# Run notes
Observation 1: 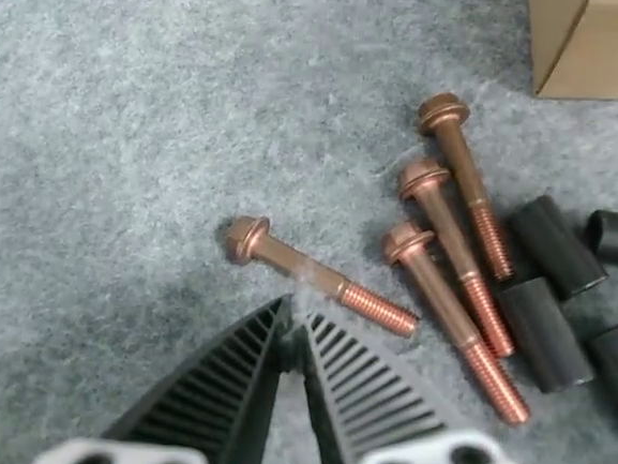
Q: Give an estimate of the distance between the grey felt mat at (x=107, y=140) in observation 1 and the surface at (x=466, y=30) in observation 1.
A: Roughly 6.3 in.
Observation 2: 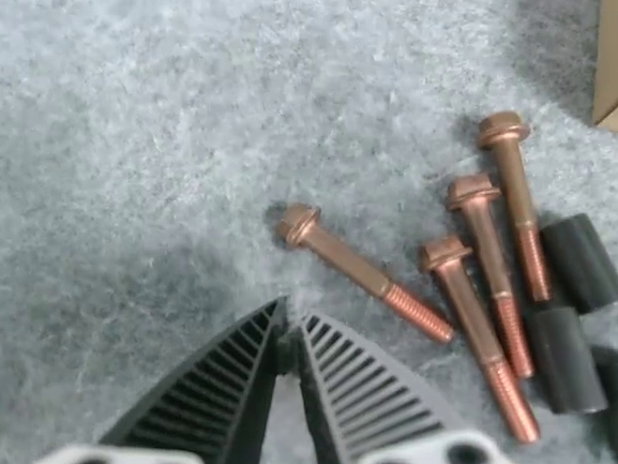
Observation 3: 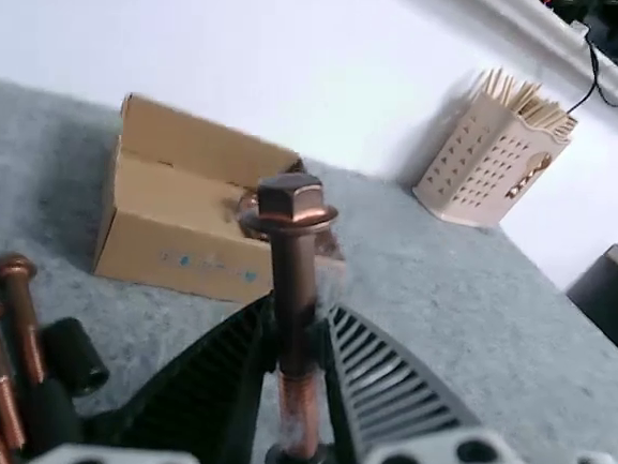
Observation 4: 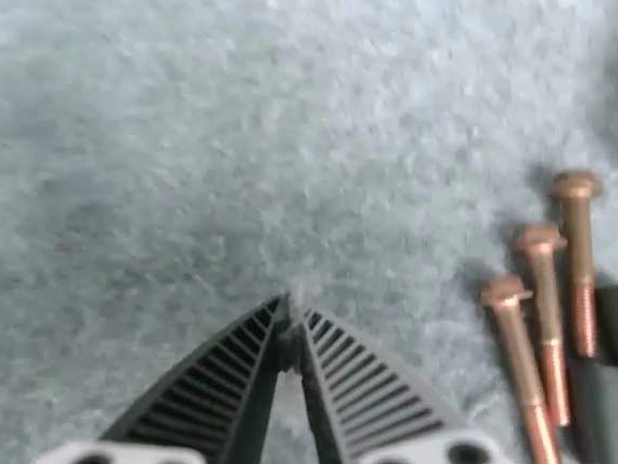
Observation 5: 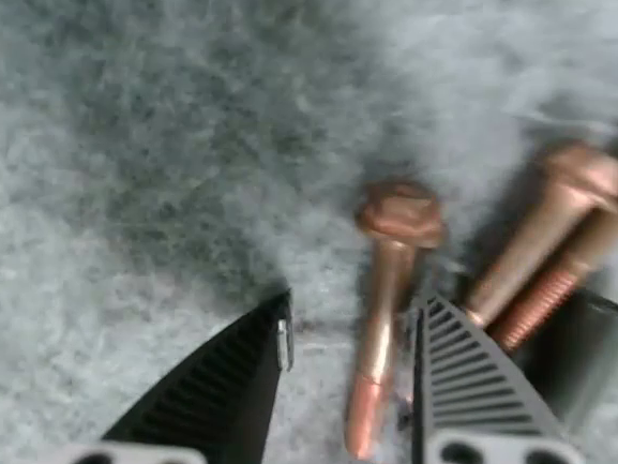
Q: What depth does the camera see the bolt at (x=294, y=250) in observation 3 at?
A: Looks like 4.1 in.
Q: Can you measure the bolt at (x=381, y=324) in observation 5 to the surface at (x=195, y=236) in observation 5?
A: Estimated: 1.9 in.
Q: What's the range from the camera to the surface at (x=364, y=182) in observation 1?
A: I'd estimate 7.4 in.
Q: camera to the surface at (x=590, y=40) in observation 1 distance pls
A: Maybe 6.4 in.
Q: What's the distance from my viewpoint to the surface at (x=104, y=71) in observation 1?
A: About 8.8 in from the camera.
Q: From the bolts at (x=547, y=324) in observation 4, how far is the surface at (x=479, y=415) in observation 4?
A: My estimate is 1.6 in.
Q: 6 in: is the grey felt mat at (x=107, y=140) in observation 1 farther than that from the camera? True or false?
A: True
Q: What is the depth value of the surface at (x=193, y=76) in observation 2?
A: Somewhere near 8.3 in.
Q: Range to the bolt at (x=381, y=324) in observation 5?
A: 4.5 in from the camera.
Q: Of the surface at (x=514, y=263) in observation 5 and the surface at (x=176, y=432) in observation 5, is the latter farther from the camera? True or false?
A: False
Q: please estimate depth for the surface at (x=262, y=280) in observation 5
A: Maybe 4.4 in.
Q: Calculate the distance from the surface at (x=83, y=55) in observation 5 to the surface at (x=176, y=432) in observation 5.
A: That's roughly 2.9 in.
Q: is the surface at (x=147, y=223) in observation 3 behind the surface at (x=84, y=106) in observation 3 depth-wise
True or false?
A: False
